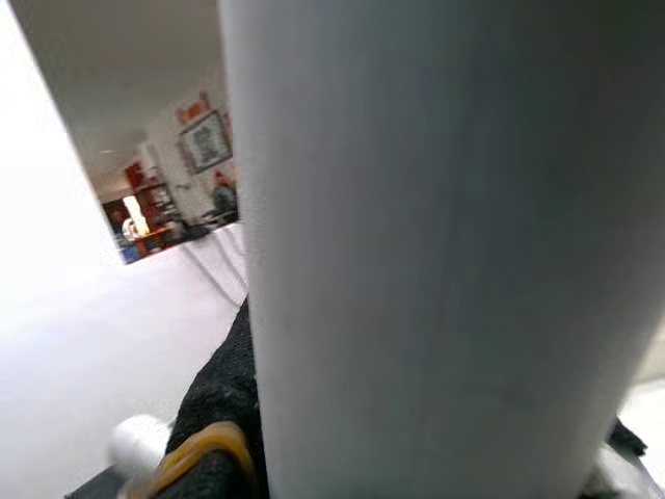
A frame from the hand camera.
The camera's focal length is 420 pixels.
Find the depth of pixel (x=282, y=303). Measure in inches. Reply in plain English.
The distance between the lens and pixel (x=282, y=303) is 2.4 inches.
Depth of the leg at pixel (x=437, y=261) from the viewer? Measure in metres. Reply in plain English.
The leg at pixel (x=437, y=261) sits 0.052 metres from the camera.
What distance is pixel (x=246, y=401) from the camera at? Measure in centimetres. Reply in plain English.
The depth of pixel (x=246, y=401) is 7.0 centimetres.
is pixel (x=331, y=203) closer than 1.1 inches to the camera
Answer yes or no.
No.
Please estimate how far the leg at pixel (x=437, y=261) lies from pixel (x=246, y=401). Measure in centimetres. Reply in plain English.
The estimated distance from pixel (x=246, y=401) to the leg at pixel (x=437, y=261) is 4.1 centimetres.
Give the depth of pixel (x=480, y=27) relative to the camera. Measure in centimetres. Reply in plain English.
The depth of pixel (x=480, y=27) is 4.7 centimetres.
